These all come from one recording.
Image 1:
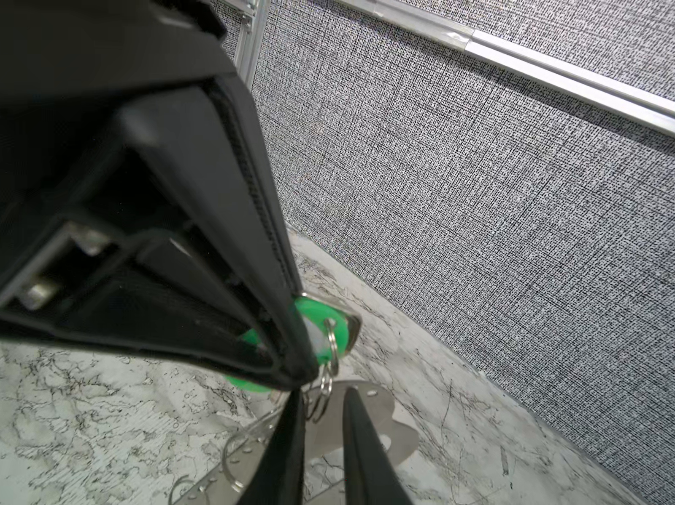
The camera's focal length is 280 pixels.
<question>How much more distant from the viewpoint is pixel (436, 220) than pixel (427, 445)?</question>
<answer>19.4 cm.</answer>
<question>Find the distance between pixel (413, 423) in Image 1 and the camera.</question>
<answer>42.9 cm.</answer>
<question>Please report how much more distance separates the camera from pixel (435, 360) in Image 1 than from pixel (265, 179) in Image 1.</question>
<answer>48.6 cm.</answer>
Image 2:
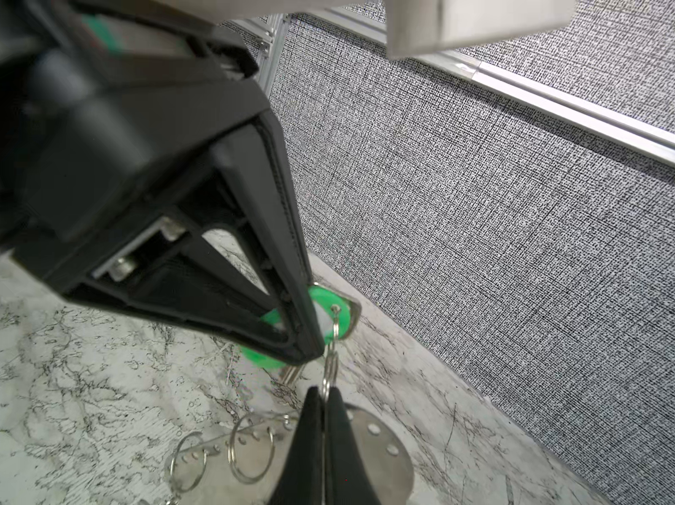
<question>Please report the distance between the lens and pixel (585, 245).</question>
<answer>49.6 cm.</answer>
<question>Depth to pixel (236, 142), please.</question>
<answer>6.2 cm.</answer>
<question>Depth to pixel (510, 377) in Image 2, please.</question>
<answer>58.6 cm.</answer>
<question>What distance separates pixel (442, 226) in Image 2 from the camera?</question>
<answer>60.7 cm.</answer>
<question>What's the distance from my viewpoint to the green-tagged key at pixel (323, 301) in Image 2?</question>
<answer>10.2 cm.</answer>
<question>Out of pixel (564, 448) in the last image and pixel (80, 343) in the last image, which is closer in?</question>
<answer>Pixel (80, 343) in the last image.</answer>
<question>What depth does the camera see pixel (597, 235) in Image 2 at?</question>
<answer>48.5 cm.</answer>
